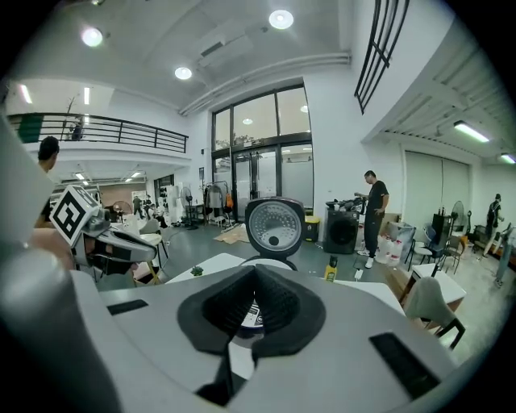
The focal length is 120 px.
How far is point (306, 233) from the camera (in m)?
2.712
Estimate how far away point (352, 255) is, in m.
1.860
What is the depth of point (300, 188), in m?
3.203
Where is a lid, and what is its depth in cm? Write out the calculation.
Position in the image: (276, 226)
Opposite edges: (246, 228), (304, 228)
Size in the image = 304 − 246 = 58 px
Real size ≈ 25.7 cm
Distance from the camera = focal length × real size ÷ size in the image = 120 × 25.7 ÷ 58 = 53.2 cm
